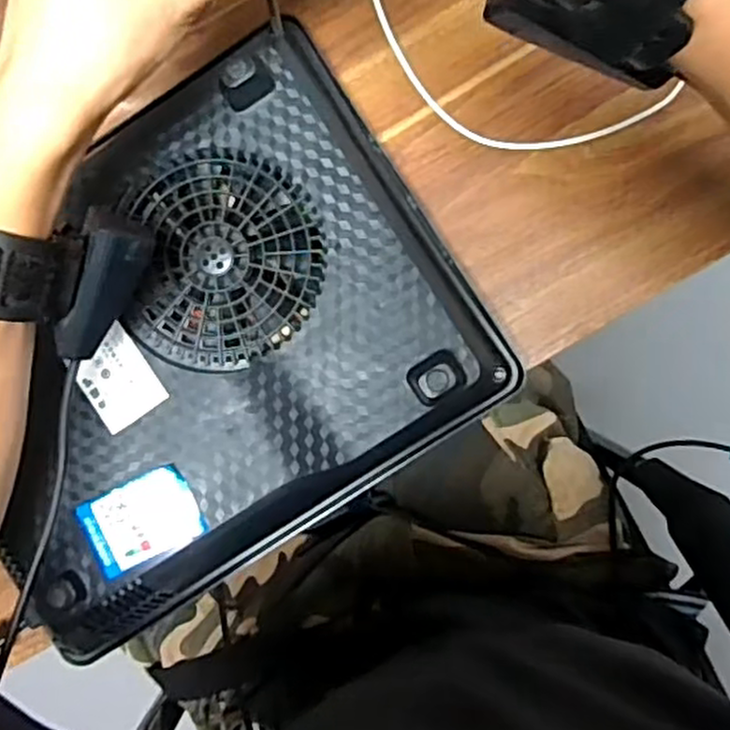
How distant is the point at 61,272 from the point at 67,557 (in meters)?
0.191

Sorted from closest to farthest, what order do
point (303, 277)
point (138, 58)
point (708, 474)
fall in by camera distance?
point (138, 58)
point (303, 277)
point (708, 474)

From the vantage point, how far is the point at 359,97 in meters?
0.461

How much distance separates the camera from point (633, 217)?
451mm

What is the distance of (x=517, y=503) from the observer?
61.3cm

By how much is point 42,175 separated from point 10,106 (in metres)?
0.027

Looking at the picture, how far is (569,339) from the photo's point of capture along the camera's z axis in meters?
0.455

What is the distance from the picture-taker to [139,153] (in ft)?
1.402

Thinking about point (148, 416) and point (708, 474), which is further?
point (708, 474)

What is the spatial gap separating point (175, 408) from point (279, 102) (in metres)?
0.189

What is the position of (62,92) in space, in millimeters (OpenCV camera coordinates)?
(-116, -105, 279)

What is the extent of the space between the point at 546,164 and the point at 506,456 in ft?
0.876

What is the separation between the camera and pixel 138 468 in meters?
0.426

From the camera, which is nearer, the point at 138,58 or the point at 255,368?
the point at 138,58

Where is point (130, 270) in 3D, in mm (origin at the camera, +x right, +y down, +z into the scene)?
(-109, -44, 338)

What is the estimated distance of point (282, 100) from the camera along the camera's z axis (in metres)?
0.425

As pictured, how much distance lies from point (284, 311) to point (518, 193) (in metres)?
0.165

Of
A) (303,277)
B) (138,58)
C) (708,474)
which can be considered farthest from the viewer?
(708,474)

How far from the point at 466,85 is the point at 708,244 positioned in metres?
0.178

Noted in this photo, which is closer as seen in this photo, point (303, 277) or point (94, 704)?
point (303, 277)

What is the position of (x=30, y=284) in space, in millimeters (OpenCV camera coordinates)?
(-136, -33, 296)

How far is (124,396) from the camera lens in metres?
0.424

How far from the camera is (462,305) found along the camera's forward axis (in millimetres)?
434
